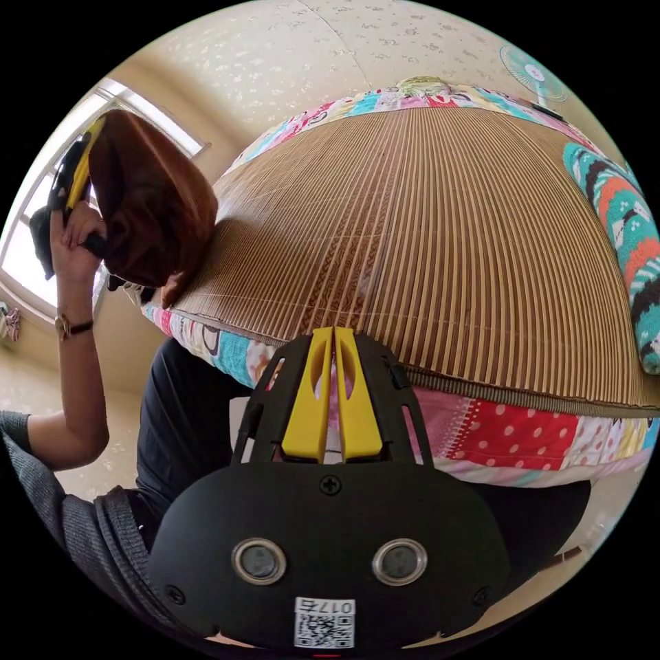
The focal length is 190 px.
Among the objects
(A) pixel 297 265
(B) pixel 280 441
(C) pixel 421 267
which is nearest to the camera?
(B) pixel 280 441

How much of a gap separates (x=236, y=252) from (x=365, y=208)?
9.66 inches

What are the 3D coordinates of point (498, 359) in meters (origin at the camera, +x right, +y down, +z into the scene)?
(0.122, 0.016, 0.109)

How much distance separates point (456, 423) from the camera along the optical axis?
4.71 inches

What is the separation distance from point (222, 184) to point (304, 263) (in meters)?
1.04

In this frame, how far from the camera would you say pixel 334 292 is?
0.634ft

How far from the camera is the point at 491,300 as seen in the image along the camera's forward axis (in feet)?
0.40

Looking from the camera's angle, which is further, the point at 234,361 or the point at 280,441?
the point at 234,361

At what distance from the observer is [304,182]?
315 mm

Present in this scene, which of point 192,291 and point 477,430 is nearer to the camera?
point 477,430

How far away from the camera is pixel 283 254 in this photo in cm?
25.4

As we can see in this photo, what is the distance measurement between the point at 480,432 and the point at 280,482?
149mm

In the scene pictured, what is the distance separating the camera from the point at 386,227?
19.2 centimetres

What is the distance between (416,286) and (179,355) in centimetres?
50.4

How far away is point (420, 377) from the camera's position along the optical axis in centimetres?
13.1

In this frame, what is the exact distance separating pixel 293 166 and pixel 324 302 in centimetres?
45.1

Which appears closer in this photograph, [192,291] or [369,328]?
[369,328]

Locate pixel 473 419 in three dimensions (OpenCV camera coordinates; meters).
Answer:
(0.107, 0.061, 0.113)

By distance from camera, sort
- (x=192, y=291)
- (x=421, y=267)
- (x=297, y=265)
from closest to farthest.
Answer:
(x=421, y=267), (x=297, y=265), (x=192, y=291)

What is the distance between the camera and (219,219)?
44.5 centimetres

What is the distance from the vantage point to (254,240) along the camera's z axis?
30.2cm

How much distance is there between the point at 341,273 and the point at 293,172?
0.38 meters

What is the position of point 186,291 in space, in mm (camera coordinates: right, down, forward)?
(-341, -109, 373)
